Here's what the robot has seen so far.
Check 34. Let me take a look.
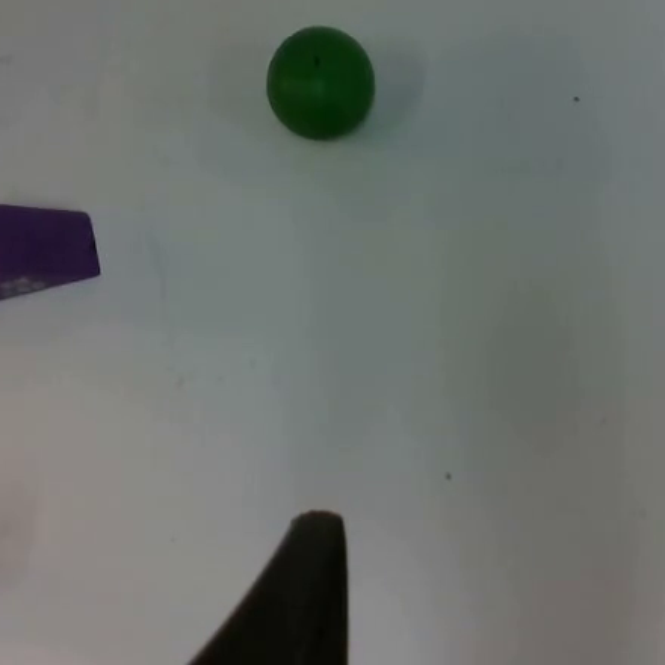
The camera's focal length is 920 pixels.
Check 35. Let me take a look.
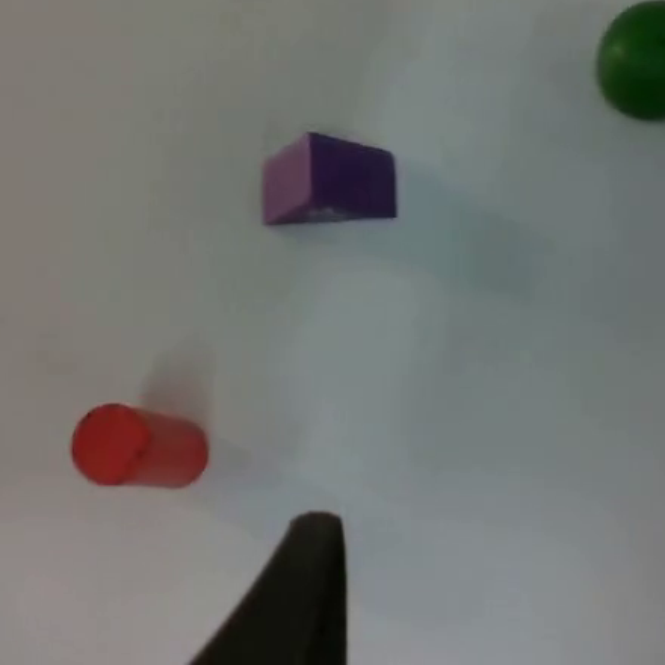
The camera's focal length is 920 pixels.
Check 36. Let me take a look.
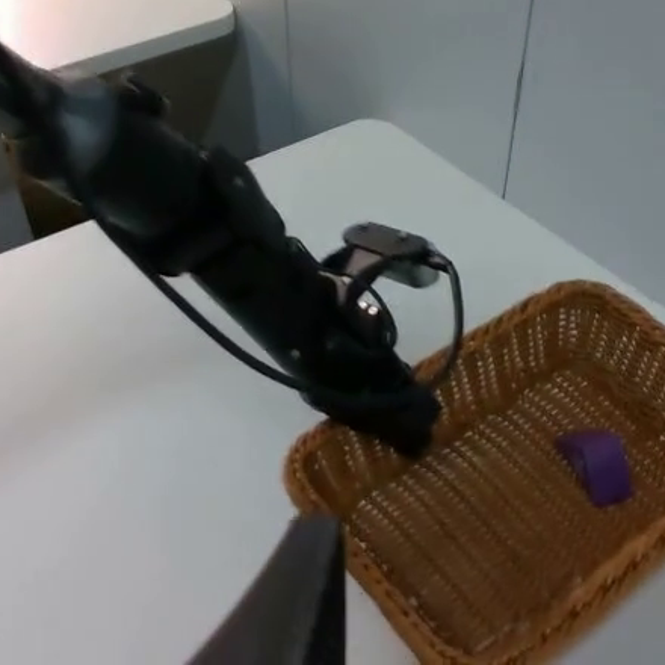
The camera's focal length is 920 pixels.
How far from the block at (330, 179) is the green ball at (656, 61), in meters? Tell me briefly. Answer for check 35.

roughly 0.131 metres

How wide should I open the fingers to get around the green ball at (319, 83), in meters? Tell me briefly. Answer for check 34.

Just about 0.043 metres.

